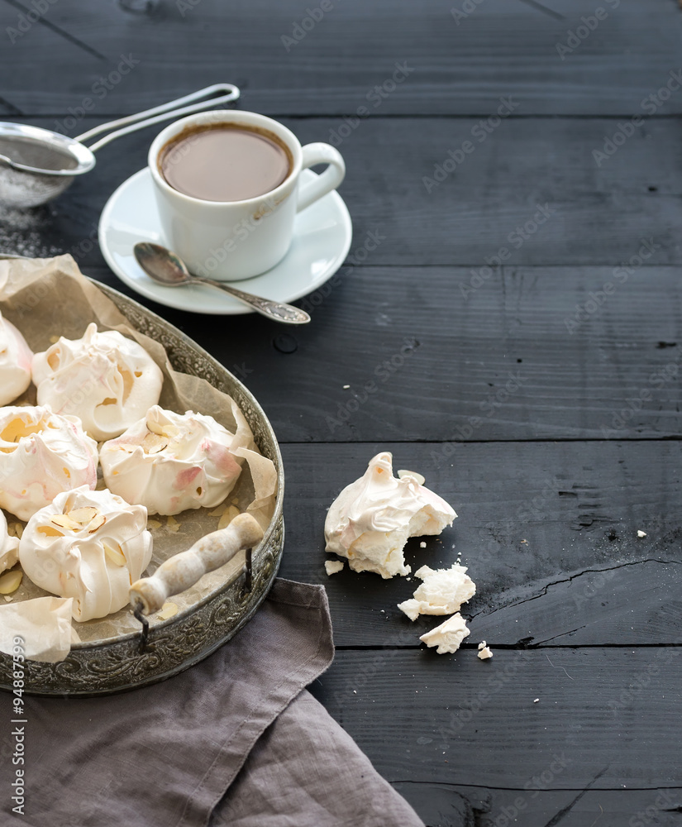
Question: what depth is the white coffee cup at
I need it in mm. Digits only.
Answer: 749

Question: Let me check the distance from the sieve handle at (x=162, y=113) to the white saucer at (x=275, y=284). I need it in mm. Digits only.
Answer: 179

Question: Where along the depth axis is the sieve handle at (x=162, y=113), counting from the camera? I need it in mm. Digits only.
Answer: 887

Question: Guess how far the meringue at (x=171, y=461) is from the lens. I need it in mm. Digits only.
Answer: 663

